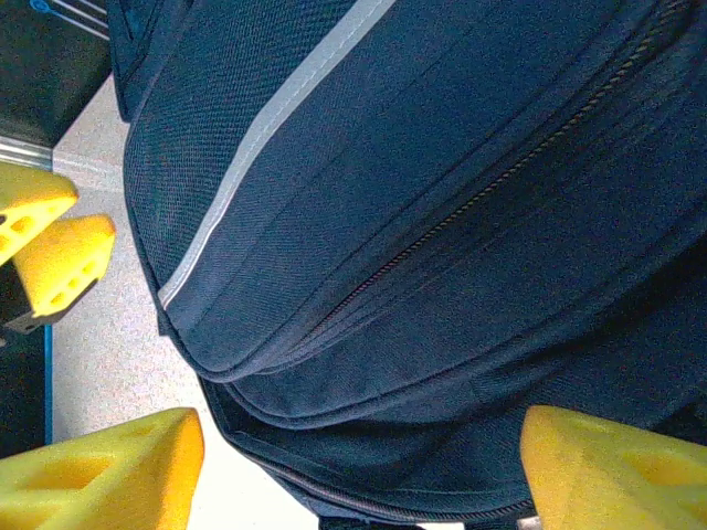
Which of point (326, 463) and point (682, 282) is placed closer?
point (682, 282)

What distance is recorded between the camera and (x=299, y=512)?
0.280m

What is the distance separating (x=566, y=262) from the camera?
115 millimetres

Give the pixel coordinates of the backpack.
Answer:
(442, 166)

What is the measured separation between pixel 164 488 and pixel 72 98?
725 millimetres

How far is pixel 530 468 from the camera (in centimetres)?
9.0

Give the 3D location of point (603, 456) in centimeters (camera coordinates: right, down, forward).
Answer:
(3.9, 2.9, 6.7)

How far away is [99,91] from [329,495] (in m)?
0.625

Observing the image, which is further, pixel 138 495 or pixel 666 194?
pixel 666 194

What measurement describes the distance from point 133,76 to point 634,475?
31.3cm

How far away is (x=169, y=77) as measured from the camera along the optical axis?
20.4 cm

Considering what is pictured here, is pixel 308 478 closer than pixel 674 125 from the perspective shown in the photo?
No

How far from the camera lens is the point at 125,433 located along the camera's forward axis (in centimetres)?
7.8

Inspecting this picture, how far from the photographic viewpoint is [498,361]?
0.126 meters

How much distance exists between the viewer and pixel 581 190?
0.109 metres

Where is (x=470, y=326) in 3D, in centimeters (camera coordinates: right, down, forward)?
(3.4, 1.7, 12.9)

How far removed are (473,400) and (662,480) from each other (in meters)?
0.069

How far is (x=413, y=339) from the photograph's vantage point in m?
0.140
